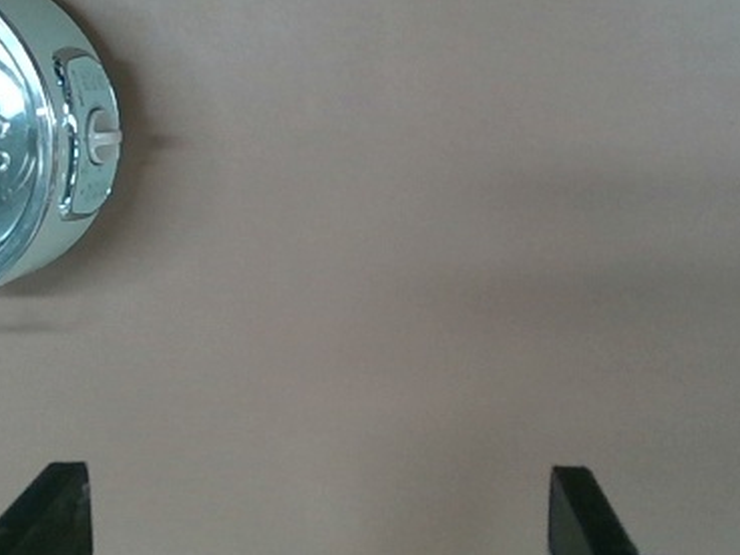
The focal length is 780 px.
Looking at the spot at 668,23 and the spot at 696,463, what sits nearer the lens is the spot at 668,23.
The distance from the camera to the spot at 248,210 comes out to 65 cm.
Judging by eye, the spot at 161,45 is 61 cm from the camera.
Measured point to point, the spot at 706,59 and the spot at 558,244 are 19 cm apart.
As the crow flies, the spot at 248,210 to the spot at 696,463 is 45 cm.
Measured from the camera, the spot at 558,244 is 65 cm away.
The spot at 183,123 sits 63 cm from the camera.
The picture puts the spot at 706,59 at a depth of 61 cm.
